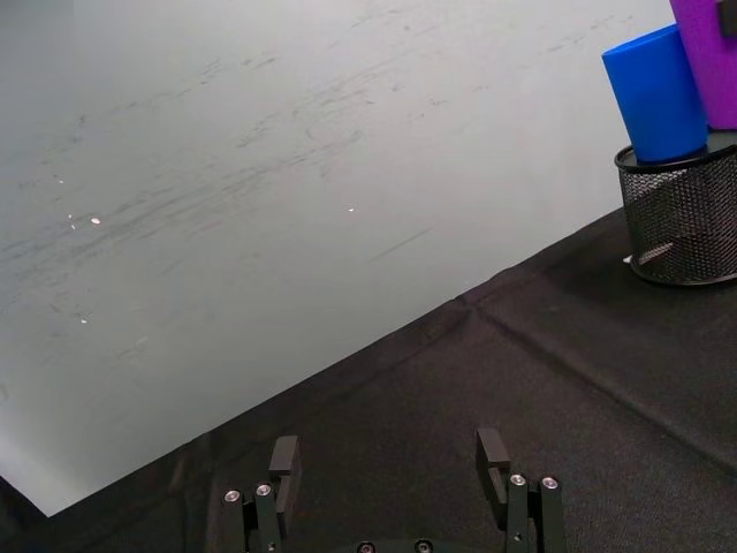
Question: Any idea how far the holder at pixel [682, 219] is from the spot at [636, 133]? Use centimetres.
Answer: 6.9cm

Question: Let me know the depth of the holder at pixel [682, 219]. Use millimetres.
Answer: 316mm

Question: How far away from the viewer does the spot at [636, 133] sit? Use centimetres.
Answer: 32.0cm

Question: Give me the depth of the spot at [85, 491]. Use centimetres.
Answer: 68.9cm

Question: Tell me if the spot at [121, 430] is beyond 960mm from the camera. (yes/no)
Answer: no

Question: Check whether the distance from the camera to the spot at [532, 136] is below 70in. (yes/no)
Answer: yes

